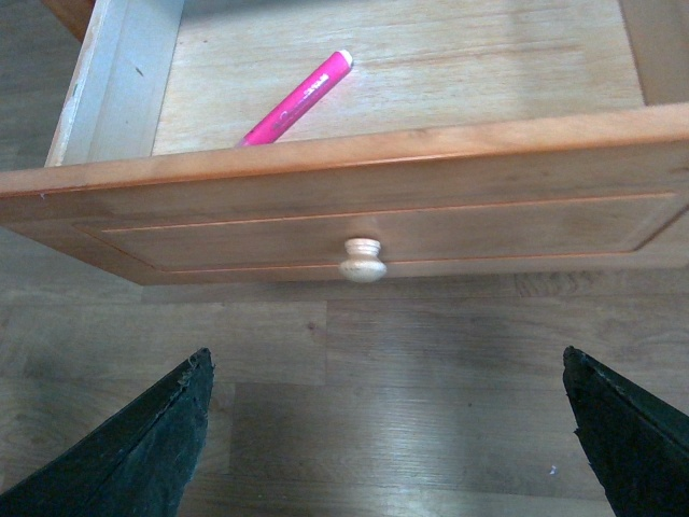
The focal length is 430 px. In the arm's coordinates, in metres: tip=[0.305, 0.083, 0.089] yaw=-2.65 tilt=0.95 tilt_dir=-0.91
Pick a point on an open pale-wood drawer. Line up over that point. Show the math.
Open pale-wood drawer: pixel (463, 65)
Where the gripper would land: (437, 429)
Gap right in the picture ≈ 0.043 m
Gap up in the picture ≈ 0.227 m
Picture right, in the arm's axes = (cos(yaw), sin(yaw)) = (cos(-2.65), sin(-2.65)) = (-0.882, -0.472)
Picture up, in the arm's axes = (-sin(yaw), cos(yaw)) = (0.472, -0.882)
Move = gap right × picture right + gap up × picture up = 0.043 × (-0.882, -0.472) + 0.227 × (0.472, -0.882) = (0.069, -0.221) m
Target = tip + move = (0.305, 0.083) + (0.069, -0.221) = (0.374, -0.138) m
Length of the move = √(0.069² + (-0.221)²) = 0.232 m
Lined up before the move (within 0.02 m)? 0.232 ≥ 0.02, so no
